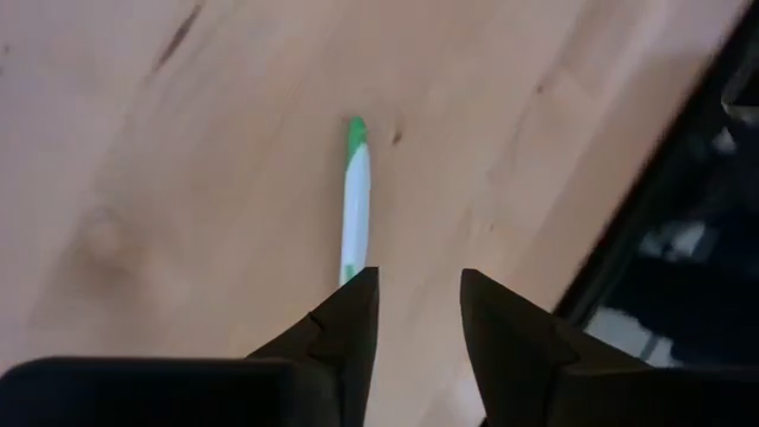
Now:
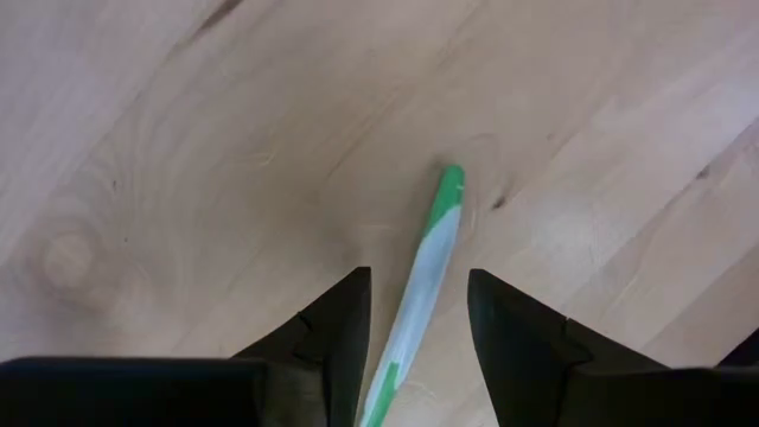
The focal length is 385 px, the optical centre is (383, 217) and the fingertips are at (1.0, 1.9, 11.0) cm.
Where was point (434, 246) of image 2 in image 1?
[356, 174]
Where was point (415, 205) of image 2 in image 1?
[336, 150]
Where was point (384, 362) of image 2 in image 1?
[343, 265]
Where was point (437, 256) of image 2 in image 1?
[360, 181]
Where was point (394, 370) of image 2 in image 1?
[351, 268]
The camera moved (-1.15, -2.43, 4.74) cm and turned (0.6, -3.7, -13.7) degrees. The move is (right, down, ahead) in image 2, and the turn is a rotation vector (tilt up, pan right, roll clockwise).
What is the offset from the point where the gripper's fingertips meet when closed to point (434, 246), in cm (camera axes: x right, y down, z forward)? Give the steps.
In image 1: (356, 174)
Lens distortion: small
Without the rotation = (356, 174) rotated by (-0.6, 3.7, 13.7) degrees = (391, 176)
Shift in y = 176 - 246 = -70 px
Pixels from centre = 176 - 217 = -41 px
Depth = (focal length × move down - pixels from centre × move ahead) / shift = (385 × (-2.43) - (-41) × 4.74) / (-70) = (-935.55 - (-194.34)) / (-70) = -741.21 / (-70) = 10.6 cm
Right of the camera = (x - centre x) × depth / focal length = (434 - 383) × 10.6 / 385 = 1.4 cm
Down from the camera = (y - centre y) × depth / focal length = (246 - 217) × 10.6 / 385 = 0.8 cm
From the fingertips = (right, down, depth) - fingertips = (1.4, 0.8, 10.6) - (1.0, 1.9, 11.0) = (0.4, -1.1, -0.4) cm
Would the fingertips close on that exact spot? maybe
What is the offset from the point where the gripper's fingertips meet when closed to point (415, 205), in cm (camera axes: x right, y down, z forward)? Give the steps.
In image 1: (336, 150)
Lens distortion: small
Without the rotation = (336, 150) rotated by (-0.6, 3.7, 13.7) degrees = (377, 148)
Shift in y = 148 - 205 = -57 px
Pixels from centre = 148 - 217 = -69 px
Depth = (focal length × move down - pixels from centre × move ahead) / shift = (385 × (-2.43) - (-69) × 4.74) / (-57) = (-935.55 - (-327.06)) / (-57) = -608.49 / (-57) = 10.7 cm
Right of the camera = (x - centre x) × depth / focal length = (415 - 383) × 10.7 / 385 = 0.9 cm
Down from the camera = (y - centre y) × depth / focal length = (205 - 217) × 10.7 / 385 = -0.3 cm
From the fingertips = (right, down, depth) - fingertips = (0.9, -0.3, 10.7) - (1.0, 1.9, 11.0) = (-0.1, -2.2, -0.3) cm
Would the fingertips close on that exact spot? no
